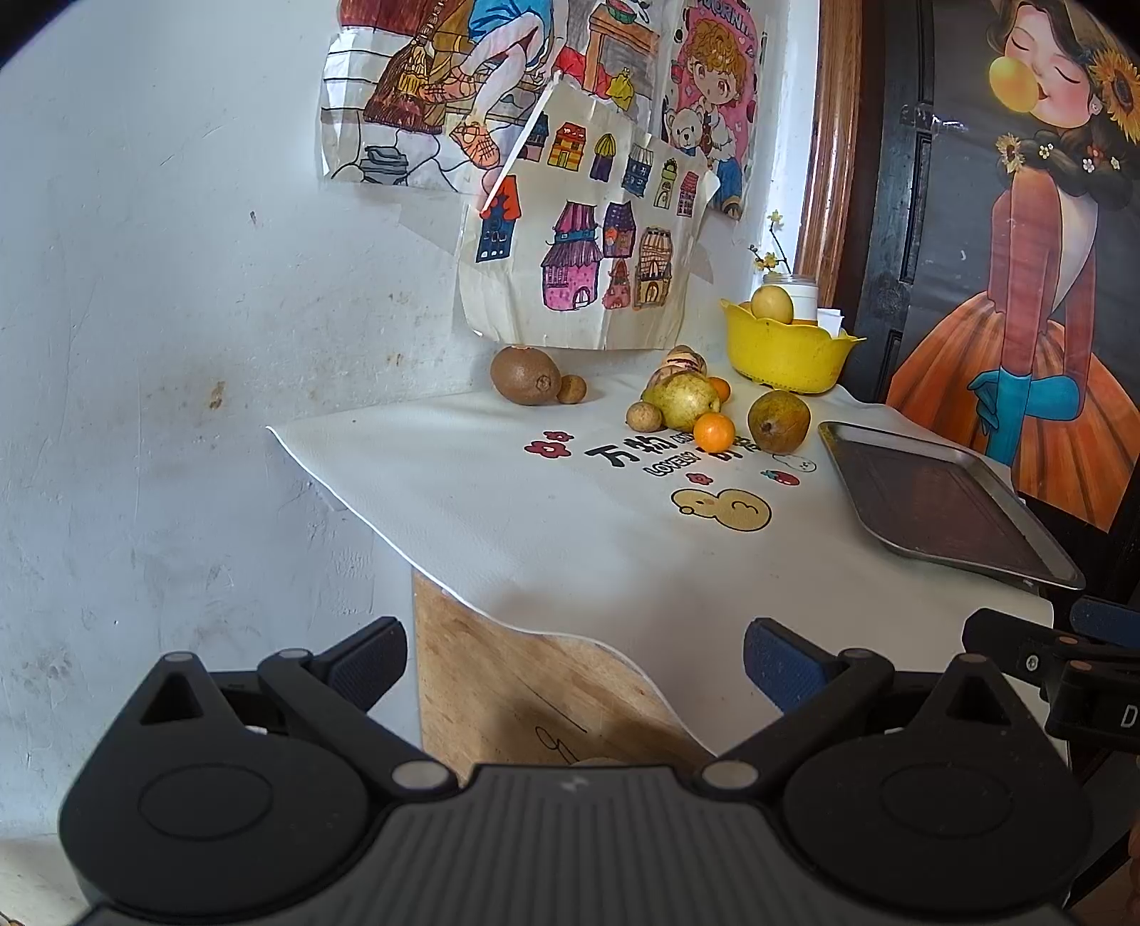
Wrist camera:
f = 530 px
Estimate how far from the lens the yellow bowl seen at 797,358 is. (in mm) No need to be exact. about 636 millimeters
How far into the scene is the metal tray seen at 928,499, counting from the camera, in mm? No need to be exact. about 384 millimeters
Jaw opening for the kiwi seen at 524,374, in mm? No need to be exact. about 59 millimeters
